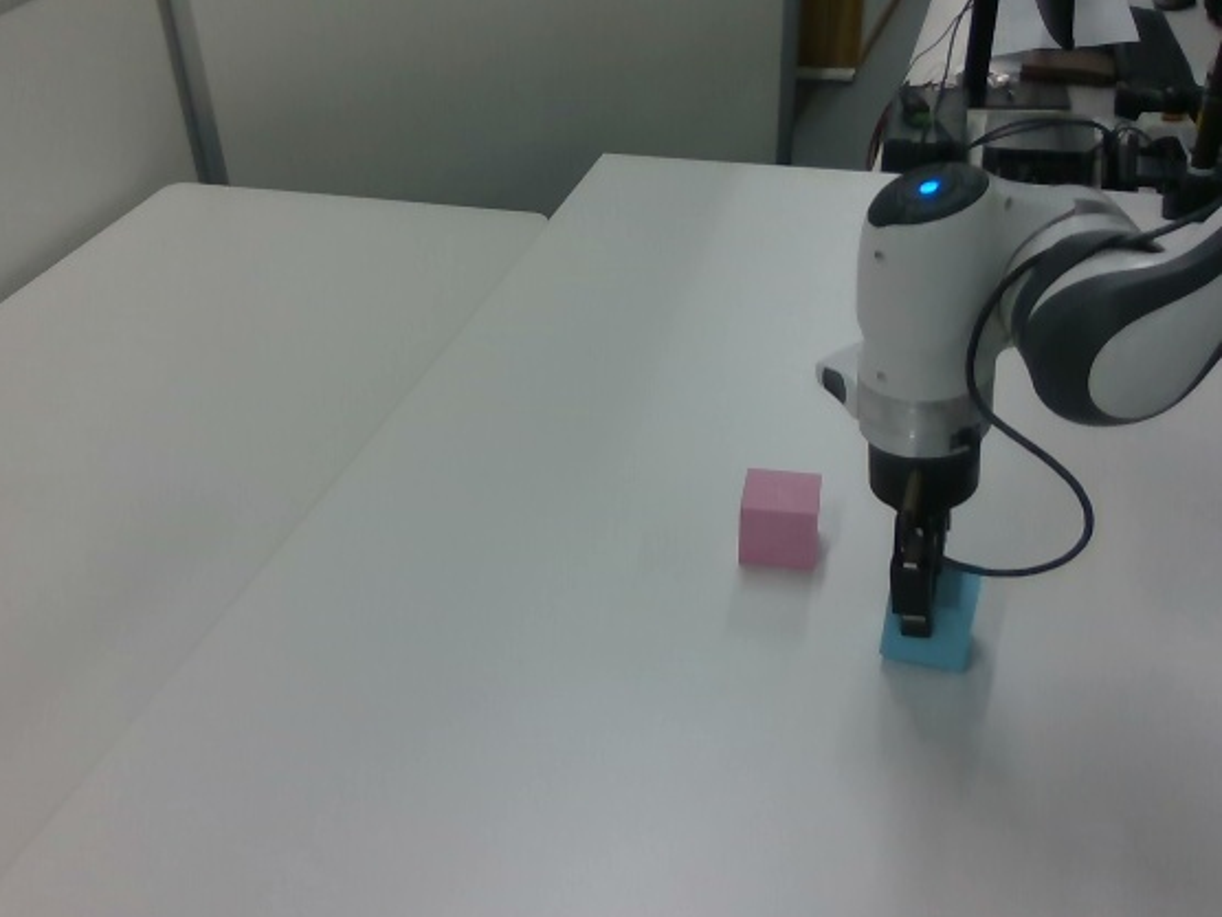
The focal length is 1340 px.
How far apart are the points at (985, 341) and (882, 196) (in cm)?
11.8
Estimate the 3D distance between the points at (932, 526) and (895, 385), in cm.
12.6
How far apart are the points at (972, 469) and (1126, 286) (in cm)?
19.9
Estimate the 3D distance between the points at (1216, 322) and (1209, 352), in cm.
1.9
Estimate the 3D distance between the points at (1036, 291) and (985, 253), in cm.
3.7
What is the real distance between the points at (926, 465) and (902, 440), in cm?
3.1
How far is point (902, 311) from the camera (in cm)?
82.5
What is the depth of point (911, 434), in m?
0.882
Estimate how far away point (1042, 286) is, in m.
0.791
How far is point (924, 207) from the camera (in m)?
0.797
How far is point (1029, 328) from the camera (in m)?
0.797
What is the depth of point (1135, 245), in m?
0.782
